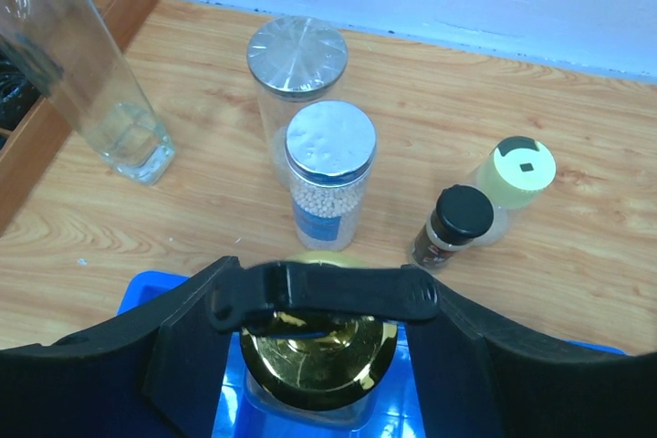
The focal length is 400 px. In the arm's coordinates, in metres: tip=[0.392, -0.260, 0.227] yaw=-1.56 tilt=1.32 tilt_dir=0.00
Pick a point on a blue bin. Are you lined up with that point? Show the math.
Blue bin: at (241, 422)
Spot straight below the gripper: (309, 350)
Offset right in the image ≈ -0.052 m
Offset up in the image ≈ -0.056 m
Image right, in the arm's axes = (cos(yaw), sin(yaw)) = (cos(-1.56), sin(-1.56)) = (0.011, -1.000)
Image up, in the arm's axes = (-sin(yaw), cos(yaw)) = (1.000, 0.011)
Move = offset right · image right + offset up · image up = -0.052 · (0.011, -1.000) + (-0.056) · (1.000, 0.011) = (-0.057, 0.051) m
Goal = tip + move = (0.392, -0.260) + (-0.057, 0.051) = (0.335, -0.209) m
Length of the move = √((-0.057)² + 0.051²) = 0.076 m
Lined up (within 0.02 m)? 0.076 ≥ 0.02, so no
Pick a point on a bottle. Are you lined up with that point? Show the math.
Bottle: at (297, 49)
Spot straight below the gripper: (309, 350)
Offset right in the image ≈ -0.015 m
Offset up in the image ≈ 0.173 m
Image right, in the arm's axes = (cos(yaw), sin(yaw)) = (cos(-1.56), sin(-1.56)) = (0.011, -1.000)
Image up, in the arm's axes = (-sin(yaw), cos(yaw)) = (1.000, 0.011)
Move = offset right · image right + offset up · image up = -0.015 · (0.011, -1.000) + 0.173 · (1.000, 0.011) = (0.173, 0.017) m
Goal = tip + move = (0.392, -0.260) + (0.173, 0.017) = (0.565, -0.243) m
Length of the move = √(0.173² + 0.017²) = 0.174 m
Lined up (within 0.02 m)? 0.174 ≥ 0.02, so no
